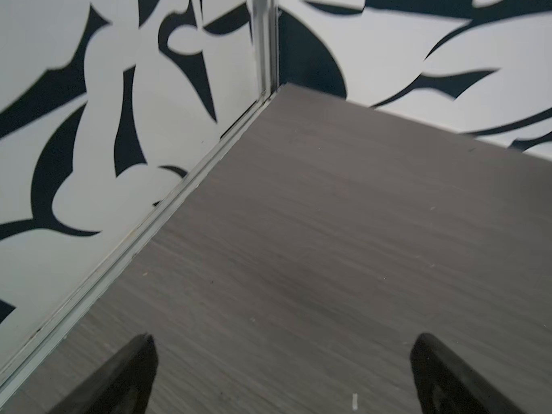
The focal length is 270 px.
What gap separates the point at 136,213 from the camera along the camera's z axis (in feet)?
1.223

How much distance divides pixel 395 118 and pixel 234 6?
29.5 cm

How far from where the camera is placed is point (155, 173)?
1.234 ft

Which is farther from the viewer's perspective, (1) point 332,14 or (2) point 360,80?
(2) point 360,80

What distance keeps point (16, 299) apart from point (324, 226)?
32.1cm

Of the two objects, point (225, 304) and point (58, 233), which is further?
point (58, 233)

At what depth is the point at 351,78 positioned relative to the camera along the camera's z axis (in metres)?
0.459

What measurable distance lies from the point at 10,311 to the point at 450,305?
0.426 metres

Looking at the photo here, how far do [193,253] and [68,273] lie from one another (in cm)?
15.1

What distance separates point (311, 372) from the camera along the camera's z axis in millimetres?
228

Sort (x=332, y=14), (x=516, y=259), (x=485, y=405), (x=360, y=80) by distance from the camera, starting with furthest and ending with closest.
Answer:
(x=360, y=80)
(x=332, y=14)
(x=516, y=259)
(x=485, y=405)

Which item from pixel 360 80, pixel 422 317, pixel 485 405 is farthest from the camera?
pixel 360 80

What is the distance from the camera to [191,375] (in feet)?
0.752

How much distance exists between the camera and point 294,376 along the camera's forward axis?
22.7cm

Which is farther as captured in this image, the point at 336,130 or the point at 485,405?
the point at 336,130

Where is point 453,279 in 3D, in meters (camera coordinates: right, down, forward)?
(0.179, 0.068, 0.271)

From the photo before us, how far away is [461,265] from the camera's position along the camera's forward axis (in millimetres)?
278

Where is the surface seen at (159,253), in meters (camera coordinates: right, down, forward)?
(-0.125, 0.046, 0.296)

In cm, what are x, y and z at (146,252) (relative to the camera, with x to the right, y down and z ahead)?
(-13.9, 4.5, 29.6)

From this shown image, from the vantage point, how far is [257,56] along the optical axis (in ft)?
1.583

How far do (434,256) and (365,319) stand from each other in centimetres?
10.4

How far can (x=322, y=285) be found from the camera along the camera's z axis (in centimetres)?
27.1

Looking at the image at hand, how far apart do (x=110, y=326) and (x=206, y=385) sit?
104mm
